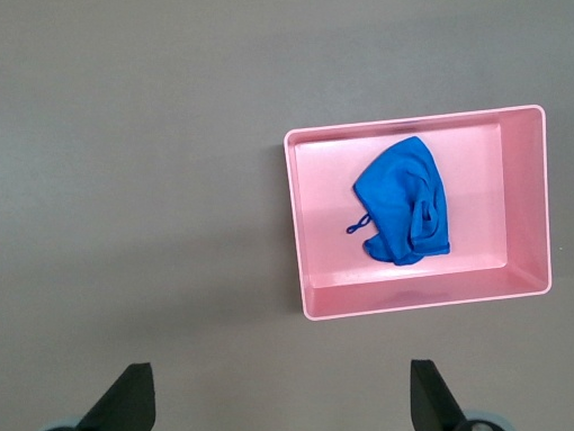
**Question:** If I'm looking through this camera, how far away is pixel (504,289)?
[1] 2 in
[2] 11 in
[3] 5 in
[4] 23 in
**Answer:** [4] 23 in

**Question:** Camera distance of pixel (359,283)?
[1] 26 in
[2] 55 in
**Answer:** [1] 26 in

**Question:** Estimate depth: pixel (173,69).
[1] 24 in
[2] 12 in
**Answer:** [1] 24 in

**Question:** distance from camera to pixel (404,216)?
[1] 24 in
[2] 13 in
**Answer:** [1] 24 in

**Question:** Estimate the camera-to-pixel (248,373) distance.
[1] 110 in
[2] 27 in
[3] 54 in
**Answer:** [2] 27 in

